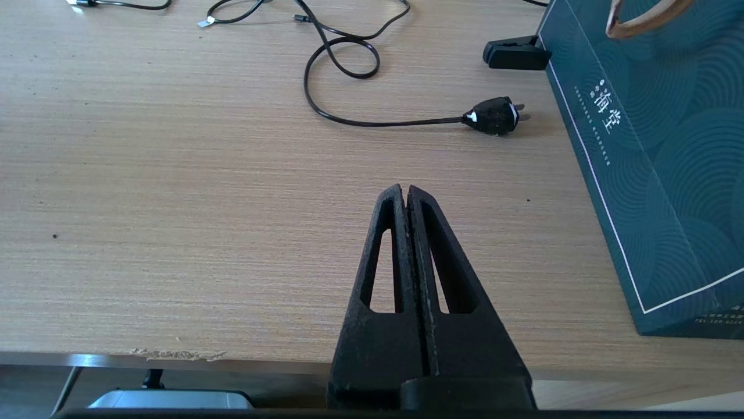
If the camera turned away from the dark green box seen at (649, 88) by mistake, from which edge of the view would the dark green box seen at (649, 88) leave, right or left? Answer in JSON.
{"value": "right"}
Say the black clip is blown leftward. Does it drift toward the edge or the middle of the image? Answer in JSON.
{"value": "the middle"}
